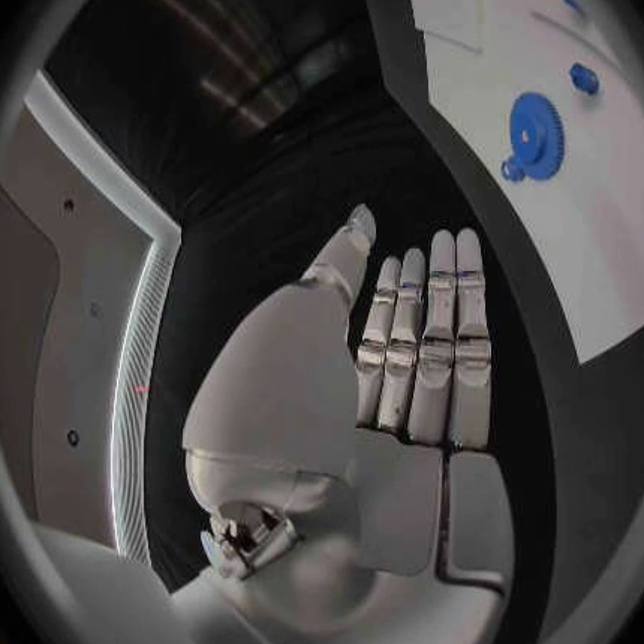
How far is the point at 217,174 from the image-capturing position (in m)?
1.28

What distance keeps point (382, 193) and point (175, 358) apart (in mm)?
1498

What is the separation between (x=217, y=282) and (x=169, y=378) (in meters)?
0.67

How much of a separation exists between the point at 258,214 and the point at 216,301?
0.49 metres

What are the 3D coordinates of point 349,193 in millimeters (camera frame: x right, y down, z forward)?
(128, -488, 877)

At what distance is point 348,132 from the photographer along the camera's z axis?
99.7 centimetres

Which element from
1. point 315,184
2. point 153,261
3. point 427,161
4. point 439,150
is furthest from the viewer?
point 153,261

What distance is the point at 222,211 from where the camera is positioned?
4.480 ft

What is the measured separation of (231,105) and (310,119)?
514mm

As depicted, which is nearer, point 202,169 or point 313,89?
point 313,89

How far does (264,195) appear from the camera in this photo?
116.7cm

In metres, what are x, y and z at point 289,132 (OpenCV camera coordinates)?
(-0.231, -1.012, 1.113)

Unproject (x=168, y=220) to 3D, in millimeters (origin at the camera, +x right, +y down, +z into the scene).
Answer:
(-1428, -719, 1465)

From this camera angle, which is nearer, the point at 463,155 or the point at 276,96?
the point at 463,155

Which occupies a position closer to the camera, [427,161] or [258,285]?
[427,161]

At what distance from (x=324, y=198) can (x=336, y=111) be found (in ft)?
1.94

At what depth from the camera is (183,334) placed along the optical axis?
47.69 inches

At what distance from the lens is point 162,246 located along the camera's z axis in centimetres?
141.4

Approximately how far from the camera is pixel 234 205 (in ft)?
4.28

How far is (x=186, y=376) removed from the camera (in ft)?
3.63

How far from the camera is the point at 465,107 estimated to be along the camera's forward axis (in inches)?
6.35

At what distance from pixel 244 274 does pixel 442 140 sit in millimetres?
1022

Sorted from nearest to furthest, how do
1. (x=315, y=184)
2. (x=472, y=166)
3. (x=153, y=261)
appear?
1. (x=472, y=166)
2. (x=315, y=184)
3. (x=153, y=261)
